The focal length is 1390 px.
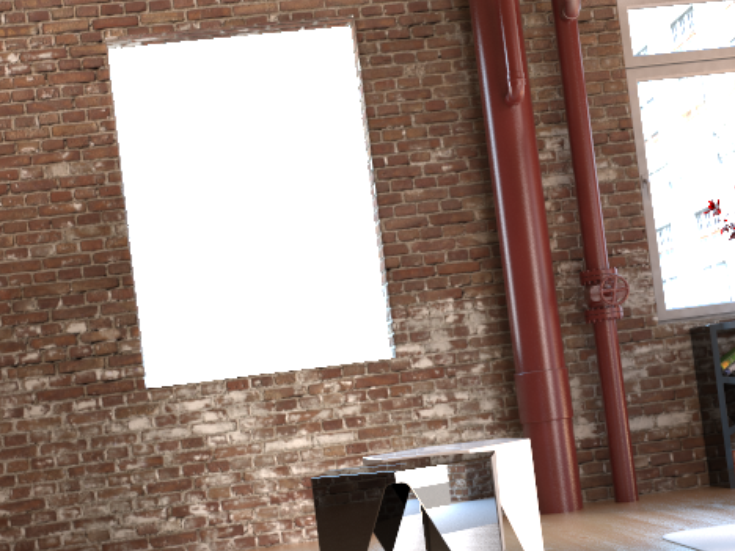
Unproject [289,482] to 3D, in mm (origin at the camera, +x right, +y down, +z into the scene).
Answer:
(-392, 1063, 7047)

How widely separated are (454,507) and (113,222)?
364 cm

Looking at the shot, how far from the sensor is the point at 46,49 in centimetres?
714

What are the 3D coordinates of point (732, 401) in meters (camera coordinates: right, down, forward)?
(1.91, 0.66, 7.19)

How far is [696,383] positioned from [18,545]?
3604mm

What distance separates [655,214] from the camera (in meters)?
7.49

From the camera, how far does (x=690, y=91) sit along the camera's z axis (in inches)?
298

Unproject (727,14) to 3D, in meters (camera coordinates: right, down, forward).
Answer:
(1.97, -1.42, 7.64)

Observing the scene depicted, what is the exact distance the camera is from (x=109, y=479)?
695 cm

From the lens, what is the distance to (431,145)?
7297mm

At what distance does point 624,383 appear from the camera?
708 cm

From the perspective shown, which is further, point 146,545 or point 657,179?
point 657,179

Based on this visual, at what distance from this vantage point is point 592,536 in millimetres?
5769

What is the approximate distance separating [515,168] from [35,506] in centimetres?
294

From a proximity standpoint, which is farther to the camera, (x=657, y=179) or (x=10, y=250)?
(x=657, y=179)

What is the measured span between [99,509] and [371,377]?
5.01ft

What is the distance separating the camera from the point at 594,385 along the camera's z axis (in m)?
7.27

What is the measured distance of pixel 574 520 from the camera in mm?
6458

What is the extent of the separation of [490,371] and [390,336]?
0.56 meters

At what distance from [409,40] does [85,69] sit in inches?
66.1

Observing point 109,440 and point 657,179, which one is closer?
point 109,440
